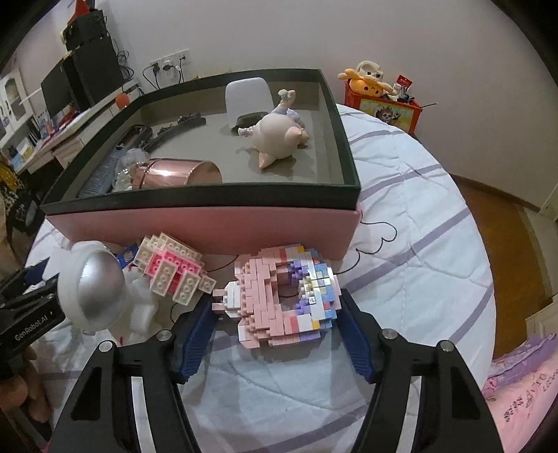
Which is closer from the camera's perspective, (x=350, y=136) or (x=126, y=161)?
(x=126, y=161)

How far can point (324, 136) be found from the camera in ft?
0.637

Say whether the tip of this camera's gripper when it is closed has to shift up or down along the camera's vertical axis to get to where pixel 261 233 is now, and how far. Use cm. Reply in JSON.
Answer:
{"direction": "up", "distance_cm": 3.9}

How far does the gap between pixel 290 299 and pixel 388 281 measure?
61 millimetres

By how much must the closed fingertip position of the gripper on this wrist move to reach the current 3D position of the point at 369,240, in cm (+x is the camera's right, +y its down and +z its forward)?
(6.2, -3.5, 0.5)

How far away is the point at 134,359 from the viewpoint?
0.061 meters

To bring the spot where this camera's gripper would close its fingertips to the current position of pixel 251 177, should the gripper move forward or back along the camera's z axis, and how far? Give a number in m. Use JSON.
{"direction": "forward", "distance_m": 0.043}

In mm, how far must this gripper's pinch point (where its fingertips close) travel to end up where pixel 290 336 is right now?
40

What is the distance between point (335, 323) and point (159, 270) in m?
0.094

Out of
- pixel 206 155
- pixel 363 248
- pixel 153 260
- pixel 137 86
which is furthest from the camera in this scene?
pixel 137 86

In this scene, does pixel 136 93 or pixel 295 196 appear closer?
pixel 295 196

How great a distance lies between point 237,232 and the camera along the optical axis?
114mm

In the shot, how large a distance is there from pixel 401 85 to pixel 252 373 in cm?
118.1

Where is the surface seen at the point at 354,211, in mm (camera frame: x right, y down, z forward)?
(37, -13, 94)

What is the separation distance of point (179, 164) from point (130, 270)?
0.075 meters

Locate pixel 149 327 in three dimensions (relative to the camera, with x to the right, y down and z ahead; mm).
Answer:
(-72, 51, 100)

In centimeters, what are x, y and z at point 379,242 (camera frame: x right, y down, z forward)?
(7.0, 0.2, 13.3)

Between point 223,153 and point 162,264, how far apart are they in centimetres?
14.5

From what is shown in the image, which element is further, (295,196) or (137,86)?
(137,86)

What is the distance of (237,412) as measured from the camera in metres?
0.084

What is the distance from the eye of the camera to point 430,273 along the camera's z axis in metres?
0.116

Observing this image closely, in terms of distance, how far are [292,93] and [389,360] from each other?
0.217 meters

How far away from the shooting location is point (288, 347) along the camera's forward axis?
0.103 metres

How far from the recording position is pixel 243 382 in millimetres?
94

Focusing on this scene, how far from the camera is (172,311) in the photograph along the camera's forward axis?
0.389 ft

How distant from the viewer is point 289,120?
0.507ft

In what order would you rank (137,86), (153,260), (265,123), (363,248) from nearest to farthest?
(153,260)
(363,248)
(265,123)
(137,86)
